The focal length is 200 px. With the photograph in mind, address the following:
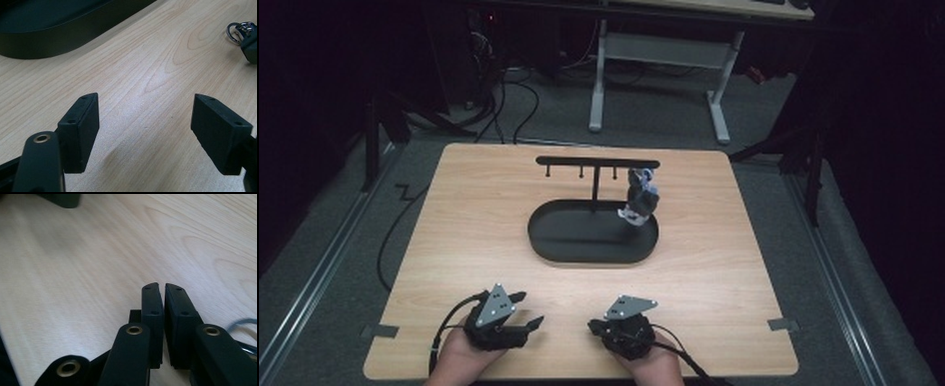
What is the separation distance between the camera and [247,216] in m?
0.139

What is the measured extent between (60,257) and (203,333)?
12.5cm

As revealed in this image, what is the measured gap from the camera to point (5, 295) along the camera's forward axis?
148 millimetres

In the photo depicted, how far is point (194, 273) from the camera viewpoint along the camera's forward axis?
12.5 centimetres

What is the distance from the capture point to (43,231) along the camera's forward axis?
0.575 ft

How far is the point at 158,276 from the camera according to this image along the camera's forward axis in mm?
130

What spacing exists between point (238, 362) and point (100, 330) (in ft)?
0.270

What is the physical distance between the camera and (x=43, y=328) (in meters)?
0.128

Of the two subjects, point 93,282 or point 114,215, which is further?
point 114,215

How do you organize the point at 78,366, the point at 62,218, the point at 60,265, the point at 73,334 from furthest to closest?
1. the point at 62,218
2. the point at 60,265
3. the point at 73,334
4. the point at 78,366

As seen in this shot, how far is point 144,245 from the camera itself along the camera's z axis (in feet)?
0.477

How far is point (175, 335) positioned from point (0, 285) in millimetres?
139

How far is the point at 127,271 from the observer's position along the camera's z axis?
0.137 metres

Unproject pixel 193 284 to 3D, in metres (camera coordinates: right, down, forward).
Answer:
(0.041, -0.003, 0.121)

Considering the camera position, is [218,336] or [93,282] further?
[93,282]

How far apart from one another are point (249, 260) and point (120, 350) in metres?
0.108

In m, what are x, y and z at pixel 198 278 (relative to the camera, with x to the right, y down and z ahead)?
(0.045, -0.008, 0.123)

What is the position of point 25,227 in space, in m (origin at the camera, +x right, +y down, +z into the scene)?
(-0.090, -0.055, 0.182)

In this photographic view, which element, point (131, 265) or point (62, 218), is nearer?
point (131, 265)

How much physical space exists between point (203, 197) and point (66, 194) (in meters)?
0.106

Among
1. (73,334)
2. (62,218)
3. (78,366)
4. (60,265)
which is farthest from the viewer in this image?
(62,218)

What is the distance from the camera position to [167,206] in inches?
6.35

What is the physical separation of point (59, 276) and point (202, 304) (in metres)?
0.101
